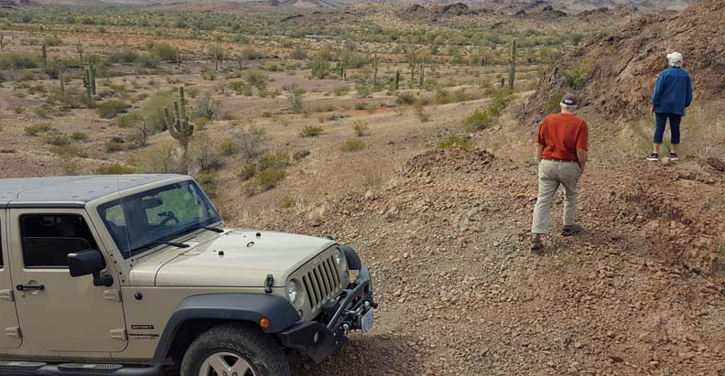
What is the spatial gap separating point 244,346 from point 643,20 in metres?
14.7

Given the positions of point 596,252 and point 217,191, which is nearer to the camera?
point 596,252

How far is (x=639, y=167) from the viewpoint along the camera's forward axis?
28.3ft

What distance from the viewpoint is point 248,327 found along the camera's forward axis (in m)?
4.36

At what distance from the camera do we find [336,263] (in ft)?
17.0

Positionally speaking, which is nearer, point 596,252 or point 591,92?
point 596,252

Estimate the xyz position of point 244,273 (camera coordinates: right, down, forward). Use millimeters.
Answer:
(-799, 579, 4398)

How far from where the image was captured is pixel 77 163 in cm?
1780

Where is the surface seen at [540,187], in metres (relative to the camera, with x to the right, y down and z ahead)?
(1.87, -0.01, 6.69)

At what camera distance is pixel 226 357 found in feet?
14.5

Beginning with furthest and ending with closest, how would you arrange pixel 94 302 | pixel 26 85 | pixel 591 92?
pixel 26 85 > pixel 591 92 > pixel 94 302

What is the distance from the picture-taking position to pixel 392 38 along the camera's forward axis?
74.0m

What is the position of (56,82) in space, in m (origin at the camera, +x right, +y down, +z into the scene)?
(-17.87, -6.15, 38.21)

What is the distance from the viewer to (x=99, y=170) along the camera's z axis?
54.0ft

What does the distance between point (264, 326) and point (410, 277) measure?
3209 millimetres

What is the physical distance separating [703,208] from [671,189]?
54 cm

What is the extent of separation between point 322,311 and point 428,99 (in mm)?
22319

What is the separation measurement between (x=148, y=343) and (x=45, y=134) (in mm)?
20995

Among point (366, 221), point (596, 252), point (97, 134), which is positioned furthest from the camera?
point (97, 134)

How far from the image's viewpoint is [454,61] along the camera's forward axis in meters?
47.6

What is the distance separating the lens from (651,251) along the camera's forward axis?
6.57 m

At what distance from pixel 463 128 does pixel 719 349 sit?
1254 cm

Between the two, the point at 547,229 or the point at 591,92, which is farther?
the point at 591,92
